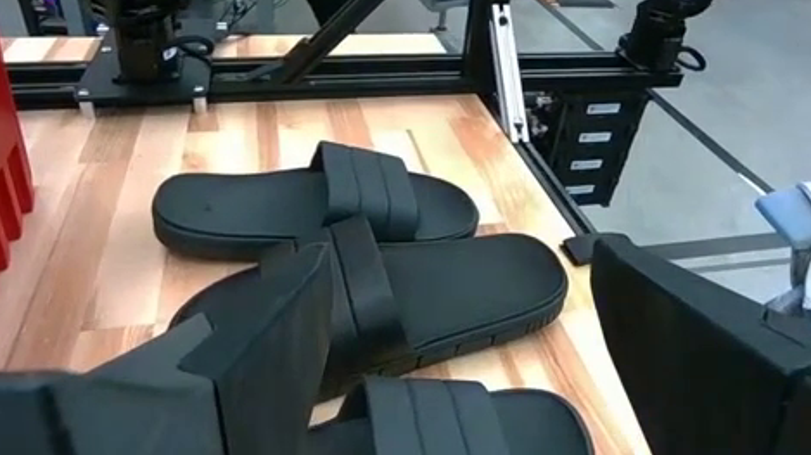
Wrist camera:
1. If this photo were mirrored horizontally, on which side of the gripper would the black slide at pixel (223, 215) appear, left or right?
right
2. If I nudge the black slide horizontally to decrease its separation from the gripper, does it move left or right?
right
